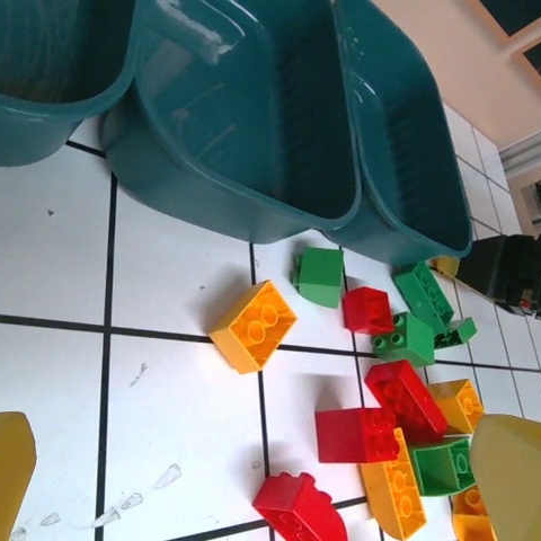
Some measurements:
Would a stick that only spans the distance from the camera to the green block near (417, 284) be long enough to touch the yellow lego near (251, 329) from the camera? yes
Which direction, right or left, do you sweep the green block near (417, 284) to get it farther from the gripper, as the camera sees it? right
If you rotated the image a full 360 degrees, which side of the green block near (417, 284) would the red lego near (299, 512) be on, left or right? left
In a y-up frame laid over the photo, is the y component of the offset vector from the red lego near (299, 512) toward the green block near (417, 284) positive or negative? positive
